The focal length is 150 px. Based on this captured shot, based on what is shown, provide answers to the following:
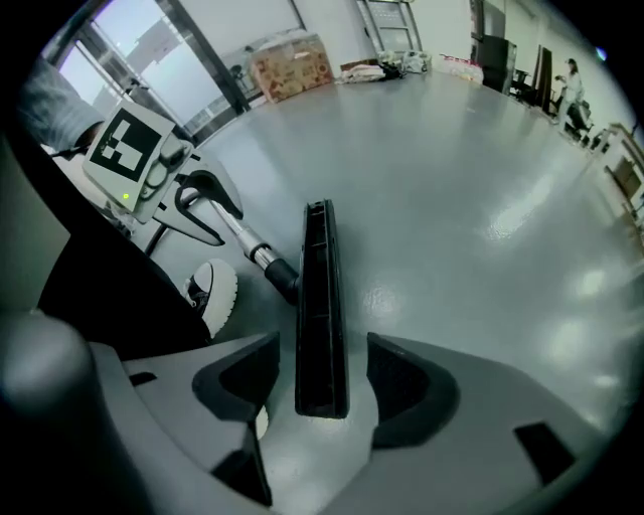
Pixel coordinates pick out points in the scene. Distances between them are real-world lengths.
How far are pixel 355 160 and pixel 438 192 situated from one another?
20.0 cm

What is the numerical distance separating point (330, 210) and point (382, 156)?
0.879ft

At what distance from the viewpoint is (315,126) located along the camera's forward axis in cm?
47.2

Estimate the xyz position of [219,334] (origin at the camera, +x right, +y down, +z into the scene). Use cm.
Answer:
(-19.9, 14.2, 24.7)

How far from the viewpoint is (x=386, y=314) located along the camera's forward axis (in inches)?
7.32

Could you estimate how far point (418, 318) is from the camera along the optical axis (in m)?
0.171

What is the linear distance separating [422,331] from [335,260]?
0.484 ft

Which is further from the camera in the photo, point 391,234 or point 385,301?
point 391,234

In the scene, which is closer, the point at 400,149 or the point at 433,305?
the point at 433,305

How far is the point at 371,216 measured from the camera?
9.81 inches

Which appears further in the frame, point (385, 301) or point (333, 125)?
point (333, 125)

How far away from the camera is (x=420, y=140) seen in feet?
0.979

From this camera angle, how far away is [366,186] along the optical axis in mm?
279

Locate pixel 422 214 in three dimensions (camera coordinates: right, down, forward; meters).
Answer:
(0.168, -0.078, 0.224)

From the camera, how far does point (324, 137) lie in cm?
41.1

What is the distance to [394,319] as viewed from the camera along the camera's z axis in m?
0.180

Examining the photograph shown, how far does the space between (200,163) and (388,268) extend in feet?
0.947
